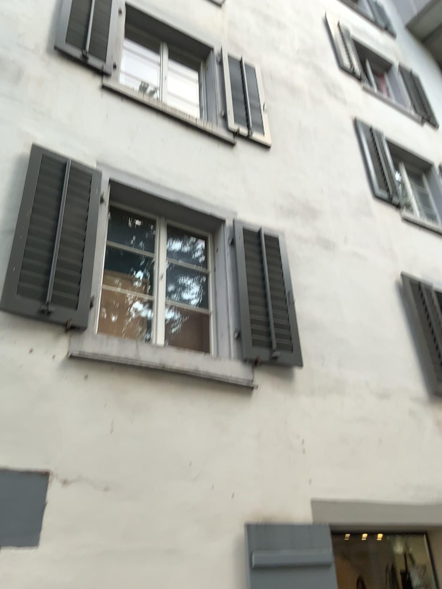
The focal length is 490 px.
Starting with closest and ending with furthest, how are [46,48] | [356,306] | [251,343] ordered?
[251,343] → [46,48] → [356,306]

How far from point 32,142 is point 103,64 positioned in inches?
52.1

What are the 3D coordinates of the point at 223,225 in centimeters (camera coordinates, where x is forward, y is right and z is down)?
(442, 1, -61)

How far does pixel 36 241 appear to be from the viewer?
128 inches

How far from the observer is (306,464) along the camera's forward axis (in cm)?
364

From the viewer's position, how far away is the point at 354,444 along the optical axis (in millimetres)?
3992

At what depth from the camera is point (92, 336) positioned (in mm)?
3229

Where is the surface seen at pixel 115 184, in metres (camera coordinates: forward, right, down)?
(4.03, -0.87, -0.89)

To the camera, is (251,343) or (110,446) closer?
(110,446)

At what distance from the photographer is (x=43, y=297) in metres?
3.13

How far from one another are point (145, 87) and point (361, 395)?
352 centimetres

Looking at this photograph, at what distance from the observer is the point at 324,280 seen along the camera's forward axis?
4.82m

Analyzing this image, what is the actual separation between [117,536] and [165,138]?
11.0 feet

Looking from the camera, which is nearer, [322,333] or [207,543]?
[207,543]

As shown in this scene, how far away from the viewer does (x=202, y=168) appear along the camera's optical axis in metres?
4.67

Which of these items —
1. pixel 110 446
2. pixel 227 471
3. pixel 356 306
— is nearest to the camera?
pixel 110 446

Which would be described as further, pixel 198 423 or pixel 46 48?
pixel 46 48

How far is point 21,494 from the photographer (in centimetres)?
262

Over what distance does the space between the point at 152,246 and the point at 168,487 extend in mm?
2259

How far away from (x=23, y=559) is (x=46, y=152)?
8.89 feet

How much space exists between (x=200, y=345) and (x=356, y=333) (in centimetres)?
160

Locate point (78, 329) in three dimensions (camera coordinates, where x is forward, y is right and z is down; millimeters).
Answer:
(3207, -936, 235)

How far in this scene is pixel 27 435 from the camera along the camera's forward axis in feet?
9.07
